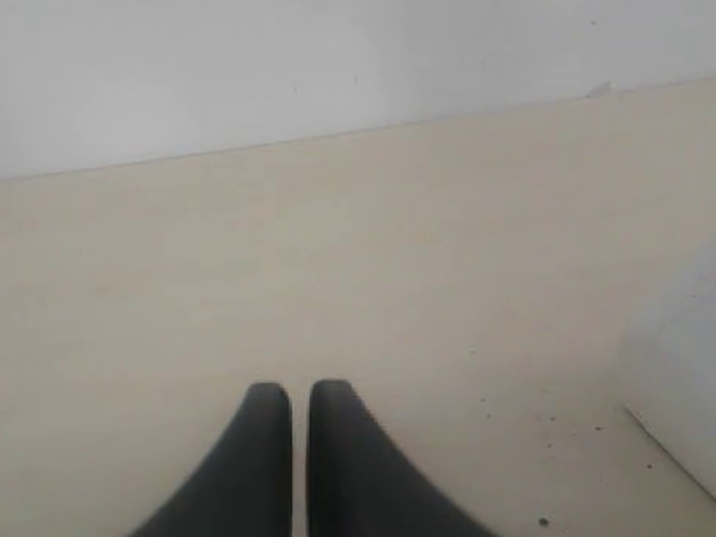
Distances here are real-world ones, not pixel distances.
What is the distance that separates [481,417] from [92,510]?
0.175m

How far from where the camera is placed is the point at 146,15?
0.555 meters

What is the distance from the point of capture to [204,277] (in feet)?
1.550

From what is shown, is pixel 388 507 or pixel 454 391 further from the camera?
pixel 454 391

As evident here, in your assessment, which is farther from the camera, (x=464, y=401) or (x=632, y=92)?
(x=632, y=92)

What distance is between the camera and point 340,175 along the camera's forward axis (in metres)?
0.585

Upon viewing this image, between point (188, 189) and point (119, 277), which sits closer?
point (119, 277)

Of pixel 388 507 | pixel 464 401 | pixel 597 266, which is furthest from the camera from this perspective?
pixel 597 266

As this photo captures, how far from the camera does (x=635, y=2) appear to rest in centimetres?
62.3

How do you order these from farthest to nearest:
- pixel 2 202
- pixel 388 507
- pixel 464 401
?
1. pixel 2 202
2. pixel 464 401
3. pixel 388 507

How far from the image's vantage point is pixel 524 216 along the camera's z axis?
0.517 meters

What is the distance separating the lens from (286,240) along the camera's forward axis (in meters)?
0.506

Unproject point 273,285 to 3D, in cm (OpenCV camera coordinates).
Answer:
(-5.0, 1.0, 46.2)

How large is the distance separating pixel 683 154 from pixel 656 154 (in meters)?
0.018

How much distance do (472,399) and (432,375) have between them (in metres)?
0.024

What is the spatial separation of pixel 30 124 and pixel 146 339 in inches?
10.15

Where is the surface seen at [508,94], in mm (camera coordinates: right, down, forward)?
(121, -141, 645)

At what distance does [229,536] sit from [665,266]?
1.415ft

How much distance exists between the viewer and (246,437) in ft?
0.312

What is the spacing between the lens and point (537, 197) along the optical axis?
21.21 inches

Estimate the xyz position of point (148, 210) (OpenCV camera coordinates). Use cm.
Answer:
(-15.1, -4.2, 55.2)

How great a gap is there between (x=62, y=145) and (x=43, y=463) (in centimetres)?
32.4

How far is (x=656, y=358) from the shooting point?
31.7cm
